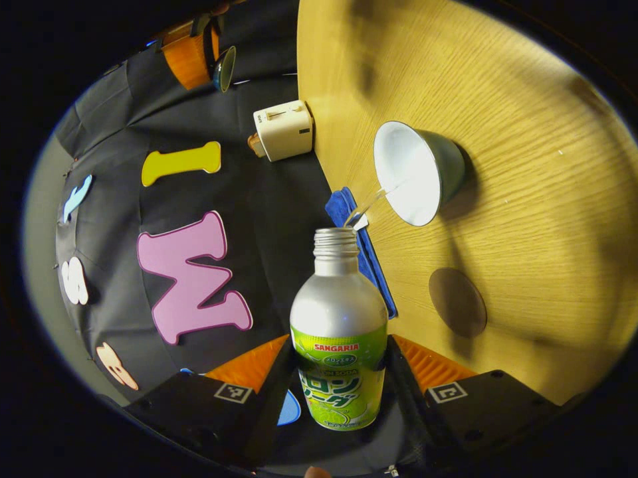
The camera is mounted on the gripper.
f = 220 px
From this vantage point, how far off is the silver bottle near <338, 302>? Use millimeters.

about 104 mm

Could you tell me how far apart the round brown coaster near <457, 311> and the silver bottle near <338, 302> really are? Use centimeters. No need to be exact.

about 19 cm

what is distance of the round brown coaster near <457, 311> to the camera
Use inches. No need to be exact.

about 8 in

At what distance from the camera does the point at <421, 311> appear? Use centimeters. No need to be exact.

about 30 cm

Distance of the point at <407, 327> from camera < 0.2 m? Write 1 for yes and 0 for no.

0

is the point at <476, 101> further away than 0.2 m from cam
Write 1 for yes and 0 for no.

0

